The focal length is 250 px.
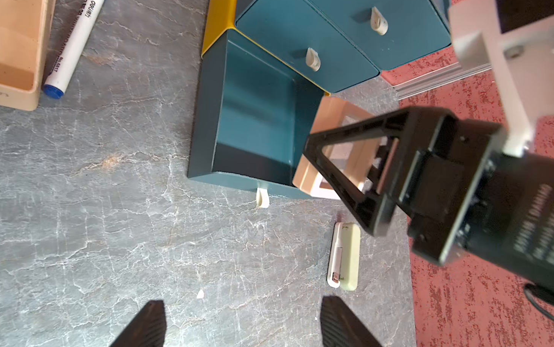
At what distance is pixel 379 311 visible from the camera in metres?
0.568

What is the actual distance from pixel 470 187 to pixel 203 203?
255 millimetres

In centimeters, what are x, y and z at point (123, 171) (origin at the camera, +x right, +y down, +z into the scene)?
(-15.8, -0.2, 24.4)

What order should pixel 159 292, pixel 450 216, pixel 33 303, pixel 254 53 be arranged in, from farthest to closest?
pixel 254 53 → pixel 159 292 → pixel 33 303 → pixel 450 216

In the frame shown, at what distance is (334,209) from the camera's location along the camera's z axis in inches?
19.75

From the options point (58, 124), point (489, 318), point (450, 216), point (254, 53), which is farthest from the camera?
point (489, 318)

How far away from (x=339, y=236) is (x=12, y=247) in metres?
0.441

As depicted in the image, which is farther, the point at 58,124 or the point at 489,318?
the point at 489,318

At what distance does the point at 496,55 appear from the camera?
5.83 inches

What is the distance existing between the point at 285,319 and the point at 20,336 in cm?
30.3

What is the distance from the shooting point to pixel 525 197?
0.427 feet

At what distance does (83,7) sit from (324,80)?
297 mm

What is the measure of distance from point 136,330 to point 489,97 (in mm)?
882

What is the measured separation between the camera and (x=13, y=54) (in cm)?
18.3

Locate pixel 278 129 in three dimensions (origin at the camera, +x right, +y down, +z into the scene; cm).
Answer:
(-0.1, -6.7, 41.2)

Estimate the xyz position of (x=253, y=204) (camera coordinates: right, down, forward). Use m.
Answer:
(-0.036, 0.041, 0.362)

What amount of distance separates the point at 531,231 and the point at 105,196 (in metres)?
0.294

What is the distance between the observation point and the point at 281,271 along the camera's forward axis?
1.264 feet

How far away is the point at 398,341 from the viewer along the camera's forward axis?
0.614m

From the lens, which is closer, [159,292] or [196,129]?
[159,292]

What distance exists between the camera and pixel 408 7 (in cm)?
25.4

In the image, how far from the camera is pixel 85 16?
0.220 m

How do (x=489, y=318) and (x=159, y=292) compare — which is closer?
(x=159, y=292)
